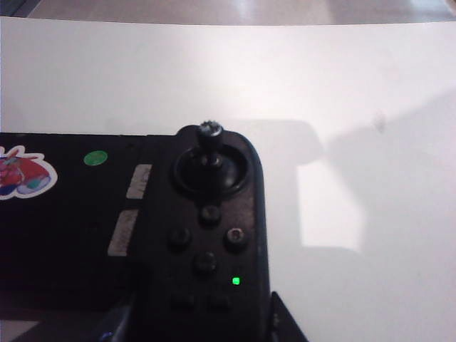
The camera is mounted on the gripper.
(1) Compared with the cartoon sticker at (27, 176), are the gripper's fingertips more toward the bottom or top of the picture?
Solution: The gripper's fingertips are nearer the bottom of the picture than the cartoon sticker at (27, 176).
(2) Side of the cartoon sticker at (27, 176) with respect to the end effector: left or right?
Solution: Should be left.
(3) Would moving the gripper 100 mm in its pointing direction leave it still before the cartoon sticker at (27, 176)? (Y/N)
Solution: N.
